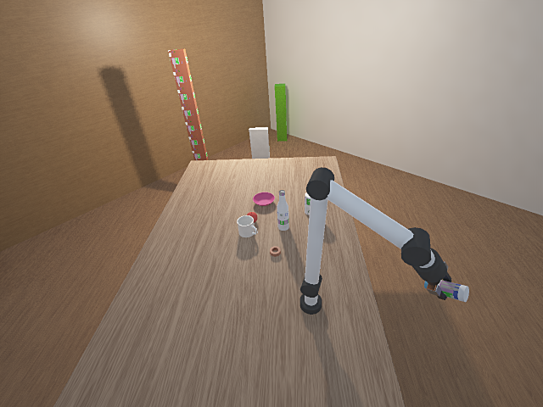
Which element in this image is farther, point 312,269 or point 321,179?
point 312,269

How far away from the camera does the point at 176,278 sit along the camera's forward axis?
1357mm

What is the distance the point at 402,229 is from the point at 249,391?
2.320ft

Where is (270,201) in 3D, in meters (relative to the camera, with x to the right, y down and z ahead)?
(-0.008, -0.013, 1.792)

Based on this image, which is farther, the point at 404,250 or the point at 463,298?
the point at 463,298

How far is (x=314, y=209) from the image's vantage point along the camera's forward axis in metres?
0.881

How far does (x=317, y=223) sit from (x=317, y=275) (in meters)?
0.250

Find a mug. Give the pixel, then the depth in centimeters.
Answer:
(246, 230), 152.1 centimeters

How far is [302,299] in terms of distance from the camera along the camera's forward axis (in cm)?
118.4

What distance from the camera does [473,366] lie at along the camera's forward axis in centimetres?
178.5

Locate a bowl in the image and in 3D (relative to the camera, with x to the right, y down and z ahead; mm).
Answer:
(263, 198), at (-49, -29, 1819)

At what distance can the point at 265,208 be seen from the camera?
1747 millimetres

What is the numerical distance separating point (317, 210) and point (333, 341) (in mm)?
525

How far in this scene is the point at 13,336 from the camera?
2.139 metres

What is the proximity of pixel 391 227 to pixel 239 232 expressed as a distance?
0.934 m

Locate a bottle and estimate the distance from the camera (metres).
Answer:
(282, 212), 1.505 metres

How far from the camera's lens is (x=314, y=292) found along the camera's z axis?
1.086 m

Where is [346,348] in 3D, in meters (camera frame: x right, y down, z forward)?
(0.266, 0.515, 1.050)

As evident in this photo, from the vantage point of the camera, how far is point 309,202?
1.610 metres

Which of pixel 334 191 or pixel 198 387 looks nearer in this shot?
pixel 334 191
